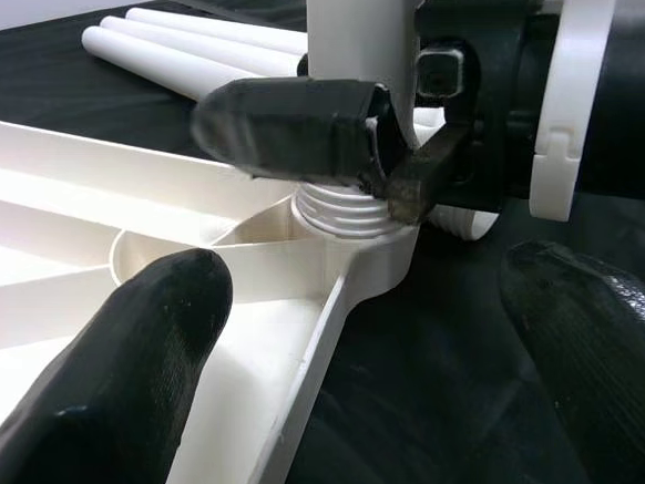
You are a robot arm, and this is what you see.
camera range to the spot at pixel (174,392) (mm) = 71
the spot at pixel (77,217) observed depth (mm) = 180
the spot at pixel (319,463) depth (from camera) (mm) = 143
Distance (the spot at pixel (182,161), the spot at pixel (319,463)) (mm) = 141
the spot at pixel (599,174) ↔ the spot at pixel (174,392) distance (mm) = 102
the spot at pixel (182,161) camera distance (mm) = 207
